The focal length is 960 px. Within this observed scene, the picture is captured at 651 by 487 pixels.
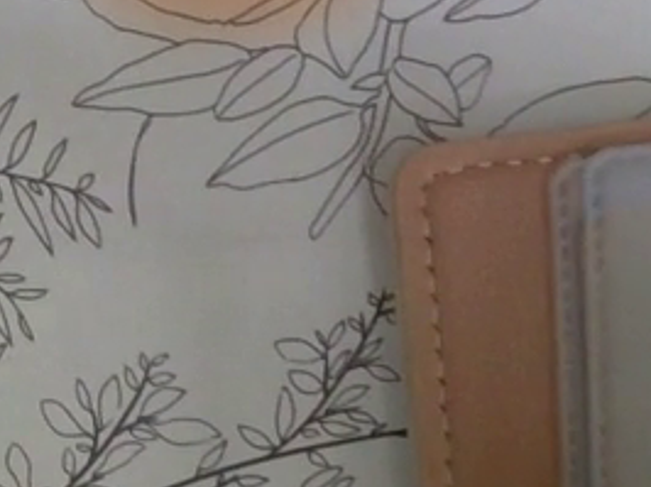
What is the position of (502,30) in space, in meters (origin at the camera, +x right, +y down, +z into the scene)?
(0.018, -0.022, 0.108)

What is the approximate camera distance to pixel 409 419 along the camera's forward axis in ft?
0.351

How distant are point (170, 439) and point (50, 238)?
0.027 metres

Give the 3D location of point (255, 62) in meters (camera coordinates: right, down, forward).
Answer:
(-0.008, -0.020, 0.107)

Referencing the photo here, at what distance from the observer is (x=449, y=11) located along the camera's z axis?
108mm

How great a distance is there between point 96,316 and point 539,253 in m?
0.048

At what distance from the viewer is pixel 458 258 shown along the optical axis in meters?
0.103

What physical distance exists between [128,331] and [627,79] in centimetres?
6.0

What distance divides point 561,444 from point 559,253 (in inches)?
0.80

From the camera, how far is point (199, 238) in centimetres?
10.6

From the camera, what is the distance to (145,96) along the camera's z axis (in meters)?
0.106

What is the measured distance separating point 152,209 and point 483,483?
47mm

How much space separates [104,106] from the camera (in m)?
0.105

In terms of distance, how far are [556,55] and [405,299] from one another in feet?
0.101

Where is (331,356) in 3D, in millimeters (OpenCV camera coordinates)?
(0, 13, 107)

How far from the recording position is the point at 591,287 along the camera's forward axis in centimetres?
10.5

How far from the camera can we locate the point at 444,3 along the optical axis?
0.108 m

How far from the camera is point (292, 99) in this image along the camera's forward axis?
0.350 feet
